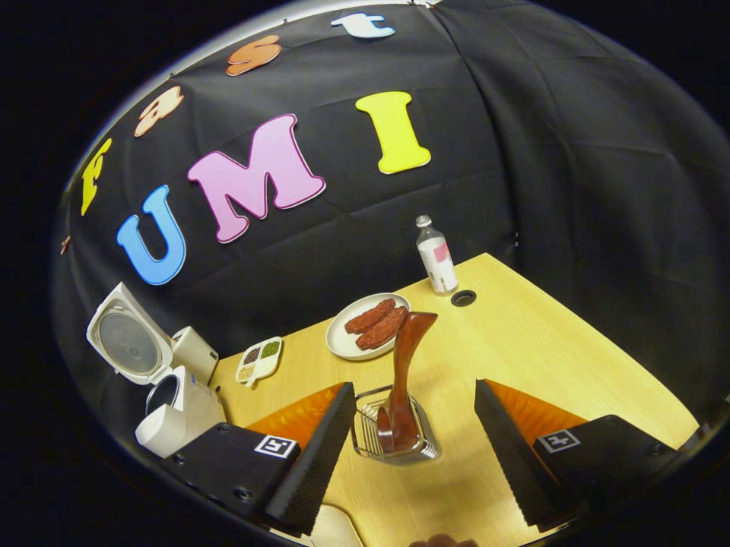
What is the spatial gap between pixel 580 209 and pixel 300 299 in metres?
0.927

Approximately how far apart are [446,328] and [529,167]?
65.6cm

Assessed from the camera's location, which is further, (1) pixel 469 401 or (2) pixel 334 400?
(1) pixel 469 401

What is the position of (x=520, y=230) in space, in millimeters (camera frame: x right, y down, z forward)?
(584, -195, 783)

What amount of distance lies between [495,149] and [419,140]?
11.68 inches

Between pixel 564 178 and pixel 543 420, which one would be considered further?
pixel 564 178

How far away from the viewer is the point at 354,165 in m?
0.627

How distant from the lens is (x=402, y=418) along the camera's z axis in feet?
0.684

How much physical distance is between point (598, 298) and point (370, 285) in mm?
797

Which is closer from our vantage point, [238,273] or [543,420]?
[543,420]

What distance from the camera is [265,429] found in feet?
0.269

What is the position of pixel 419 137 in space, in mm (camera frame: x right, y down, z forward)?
(141, -471, 616)

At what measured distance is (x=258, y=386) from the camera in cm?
49.1

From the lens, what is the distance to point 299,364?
514 mm

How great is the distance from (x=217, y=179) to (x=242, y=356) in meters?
0.580

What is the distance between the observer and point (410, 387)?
0.347 metres

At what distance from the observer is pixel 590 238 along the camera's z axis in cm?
49.3

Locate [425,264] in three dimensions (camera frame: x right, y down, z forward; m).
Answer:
(0.129, -0.023, 0.512)

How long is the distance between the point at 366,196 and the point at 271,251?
0.326m

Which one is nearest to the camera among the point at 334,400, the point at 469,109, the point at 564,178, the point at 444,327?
the point at 334,400

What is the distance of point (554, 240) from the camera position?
0.643 metres

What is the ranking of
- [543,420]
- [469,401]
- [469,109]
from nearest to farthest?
1. [543,420]
2. [469,401]
3. [469,109]

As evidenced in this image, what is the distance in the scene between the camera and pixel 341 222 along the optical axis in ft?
2.253
